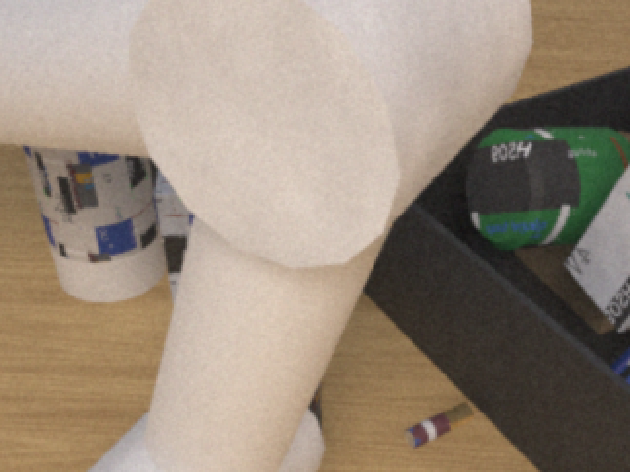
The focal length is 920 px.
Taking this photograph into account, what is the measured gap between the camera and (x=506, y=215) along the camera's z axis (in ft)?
2.04

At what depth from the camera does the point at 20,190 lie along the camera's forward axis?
90.2 cm

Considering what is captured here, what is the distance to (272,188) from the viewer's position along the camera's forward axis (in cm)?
25.1

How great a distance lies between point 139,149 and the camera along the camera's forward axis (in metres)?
0.34

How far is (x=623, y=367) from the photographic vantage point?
597mm

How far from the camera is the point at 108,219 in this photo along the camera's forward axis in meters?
0.72

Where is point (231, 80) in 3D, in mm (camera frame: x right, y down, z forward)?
(-21, -39, 239)

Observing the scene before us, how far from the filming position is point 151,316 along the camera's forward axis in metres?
0.75

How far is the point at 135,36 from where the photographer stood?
249mm

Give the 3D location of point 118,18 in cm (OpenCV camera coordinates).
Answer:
(-6.3, -6.9, 31.1)
